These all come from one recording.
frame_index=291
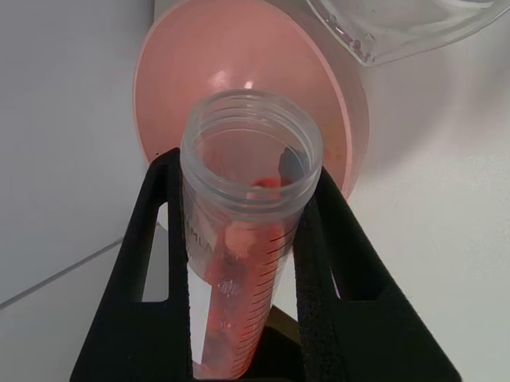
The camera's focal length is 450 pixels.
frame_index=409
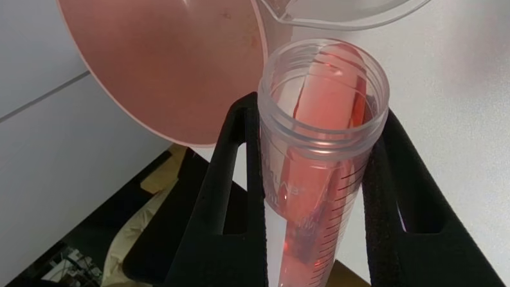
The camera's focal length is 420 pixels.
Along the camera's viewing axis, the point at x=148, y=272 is 80.1 cm out.
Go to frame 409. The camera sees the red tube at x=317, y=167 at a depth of 10.3 cm.
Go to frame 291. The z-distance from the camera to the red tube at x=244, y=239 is 10.8 cm.
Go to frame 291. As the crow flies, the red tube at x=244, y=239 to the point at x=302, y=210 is 1.5 cm.
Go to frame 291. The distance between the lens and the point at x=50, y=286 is 38.2 cm.
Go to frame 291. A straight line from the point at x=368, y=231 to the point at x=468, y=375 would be 11.0 cm long.
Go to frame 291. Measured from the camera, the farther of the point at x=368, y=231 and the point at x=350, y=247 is the point at x=368, y=231.
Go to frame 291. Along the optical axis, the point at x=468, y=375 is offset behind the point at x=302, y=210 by 20.0 cm.
